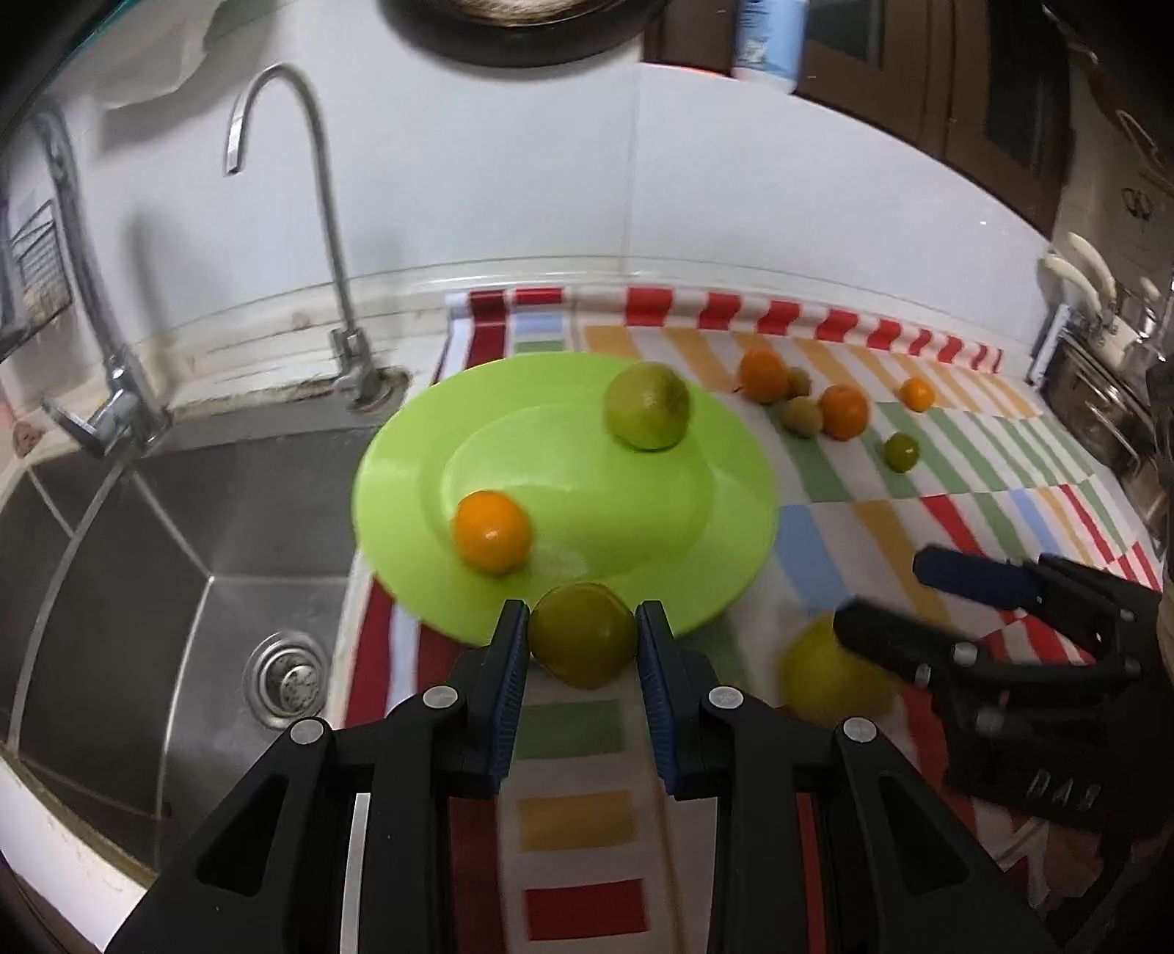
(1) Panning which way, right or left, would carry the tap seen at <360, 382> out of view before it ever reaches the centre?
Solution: Right.
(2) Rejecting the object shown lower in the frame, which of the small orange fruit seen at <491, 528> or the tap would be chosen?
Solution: The tap.
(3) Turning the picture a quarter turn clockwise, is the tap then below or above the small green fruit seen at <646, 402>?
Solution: Above.
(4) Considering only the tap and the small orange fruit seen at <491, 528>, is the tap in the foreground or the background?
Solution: The background.
